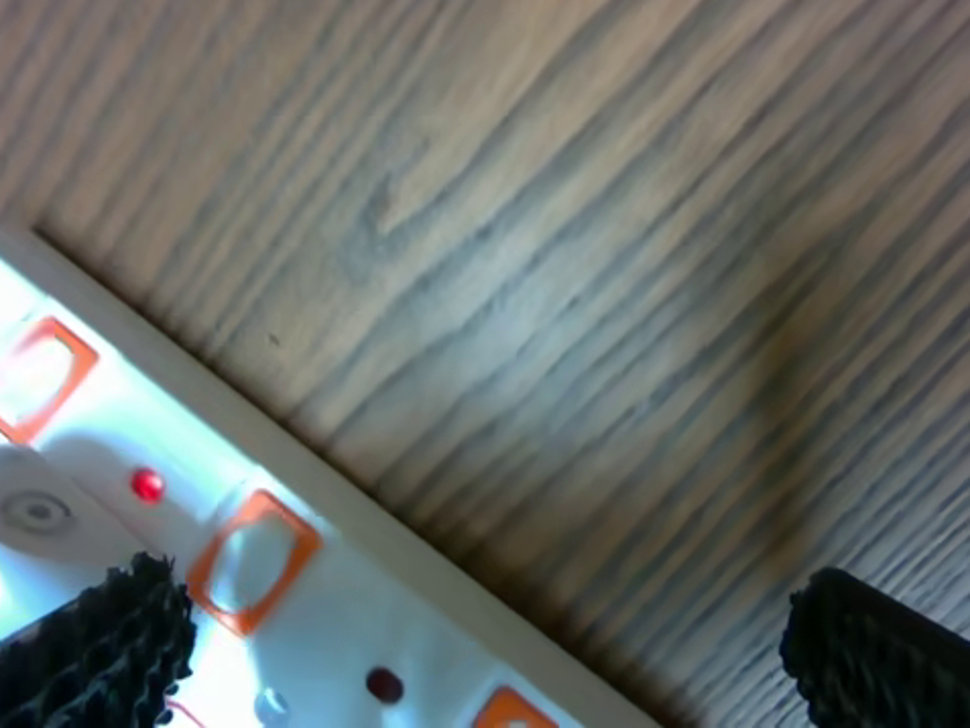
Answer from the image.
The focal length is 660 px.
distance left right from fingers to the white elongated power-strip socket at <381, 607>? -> 2.1 cm left
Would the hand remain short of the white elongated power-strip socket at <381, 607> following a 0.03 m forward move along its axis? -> No
